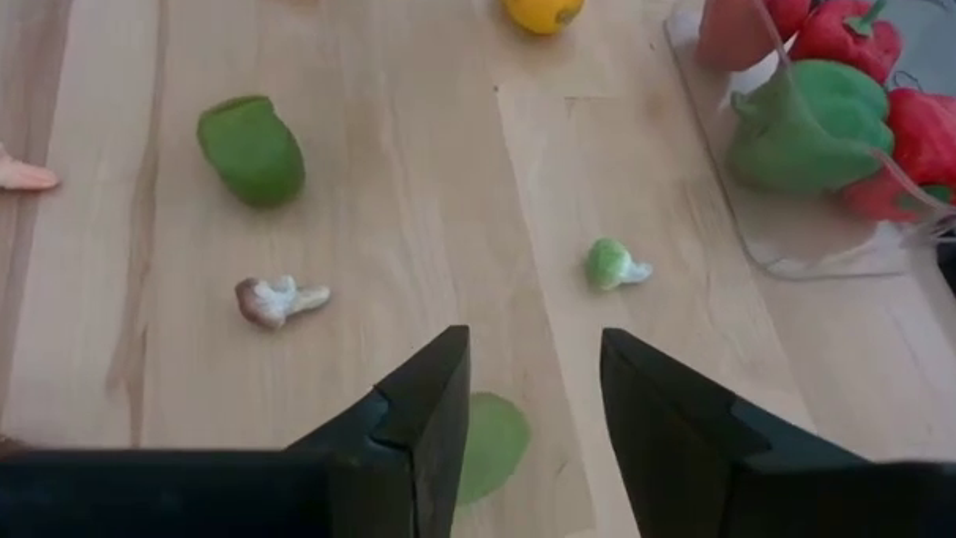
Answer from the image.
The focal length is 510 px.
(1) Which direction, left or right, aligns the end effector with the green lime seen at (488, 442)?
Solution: left
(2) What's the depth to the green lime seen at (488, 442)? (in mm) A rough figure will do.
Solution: 202
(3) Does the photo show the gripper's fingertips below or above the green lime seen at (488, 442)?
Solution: above
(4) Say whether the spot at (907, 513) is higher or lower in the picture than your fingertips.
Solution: lower
